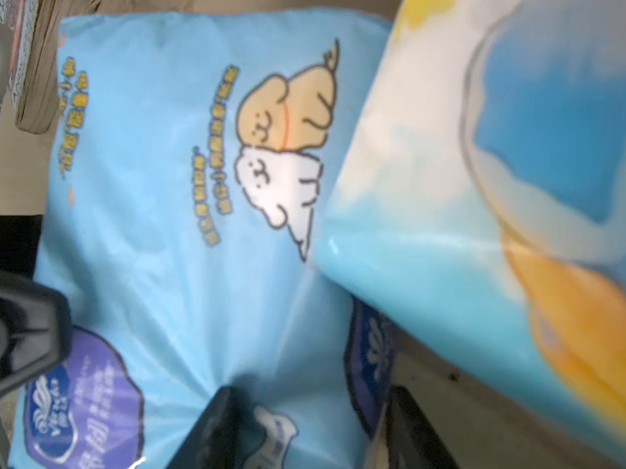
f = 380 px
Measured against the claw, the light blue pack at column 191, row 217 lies left.
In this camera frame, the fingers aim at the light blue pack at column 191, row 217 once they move up.
